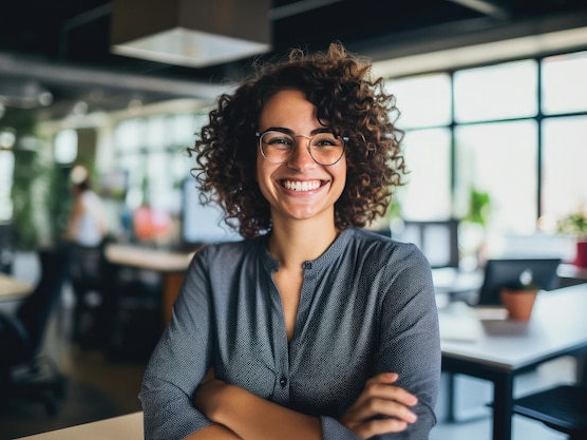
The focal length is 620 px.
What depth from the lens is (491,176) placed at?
790 cm

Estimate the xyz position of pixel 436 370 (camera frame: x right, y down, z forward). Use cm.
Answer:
(32, 34, 140)

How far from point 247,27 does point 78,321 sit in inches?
157

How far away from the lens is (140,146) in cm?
1309

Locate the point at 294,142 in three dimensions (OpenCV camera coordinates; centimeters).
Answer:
(0, -19, 157)

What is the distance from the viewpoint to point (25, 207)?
1084 cm

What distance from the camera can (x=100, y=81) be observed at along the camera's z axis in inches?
355

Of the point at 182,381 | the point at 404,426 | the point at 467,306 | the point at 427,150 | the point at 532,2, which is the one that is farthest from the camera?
the point at 427,150

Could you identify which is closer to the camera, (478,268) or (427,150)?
(478,268)

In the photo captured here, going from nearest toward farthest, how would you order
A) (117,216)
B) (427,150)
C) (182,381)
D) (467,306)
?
(182,381)
(467,306)
(427,150)
(117,216)

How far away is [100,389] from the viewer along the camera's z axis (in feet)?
16.1

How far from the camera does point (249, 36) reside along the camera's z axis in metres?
4.31

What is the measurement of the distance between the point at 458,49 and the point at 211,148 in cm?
620

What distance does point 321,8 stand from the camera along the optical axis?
305 inches

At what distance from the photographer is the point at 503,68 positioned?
7627 millimetres

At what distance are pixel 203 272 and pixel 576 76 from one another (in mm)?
6569

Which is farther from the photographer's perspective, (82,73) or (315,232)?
(82,73)

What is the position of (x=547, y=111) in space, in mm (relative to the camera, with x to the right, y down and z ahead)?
(2928, -1254, 7183)

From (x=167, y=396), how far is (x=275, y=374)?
26cm

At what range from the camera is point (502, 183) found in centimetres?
778

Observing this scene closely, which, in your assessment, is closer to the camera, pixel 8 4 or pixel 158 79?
pixel 8 4

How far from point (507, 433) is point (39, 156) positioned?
34.5 ft

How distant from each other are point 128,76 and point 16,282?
5.51m
